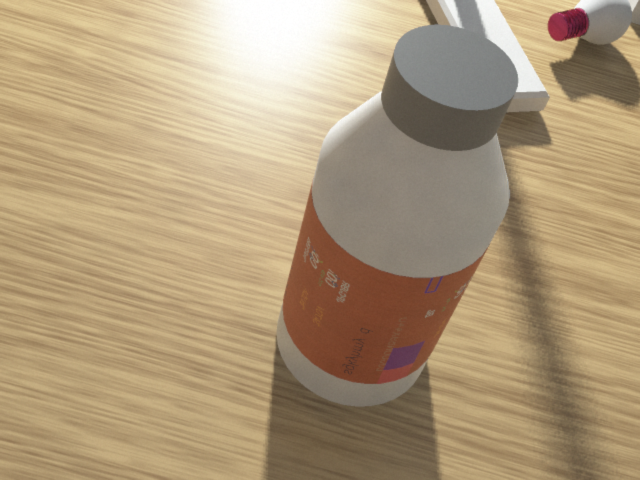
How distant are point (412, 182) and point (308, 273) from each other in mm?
51

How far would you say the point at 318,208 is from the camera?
0.736 ft

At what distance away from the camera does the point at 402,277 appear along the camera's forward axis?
0.219 m

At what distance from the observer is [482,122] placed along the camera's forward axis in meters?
0.193

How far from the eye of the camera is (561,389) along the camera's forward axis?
0.956 ft

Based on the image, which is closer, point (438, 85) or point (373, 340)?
point (438, 85)

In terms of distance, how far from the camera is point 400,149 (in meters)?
0.202

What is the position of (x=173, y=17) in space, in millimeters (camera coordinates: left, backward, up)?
(65, -379, 99)

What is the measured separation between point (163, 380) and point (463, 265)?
4.14 inches

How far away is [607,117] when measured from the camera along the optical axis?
38.9cm

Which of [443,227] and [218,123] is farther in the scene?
[218,123]

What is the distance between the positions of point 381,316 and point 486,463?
71mm

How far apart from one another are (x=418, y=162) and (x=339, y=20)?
0.216m

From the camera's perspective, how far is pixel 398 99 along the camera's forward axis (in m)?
0.196

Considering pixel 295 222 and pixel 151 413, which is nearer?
pixel 151 413

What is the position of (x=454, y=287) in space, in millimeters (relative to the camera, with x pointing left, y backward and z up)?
(-36, -230, -13)

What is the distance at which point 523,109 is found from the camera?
377 millimetres
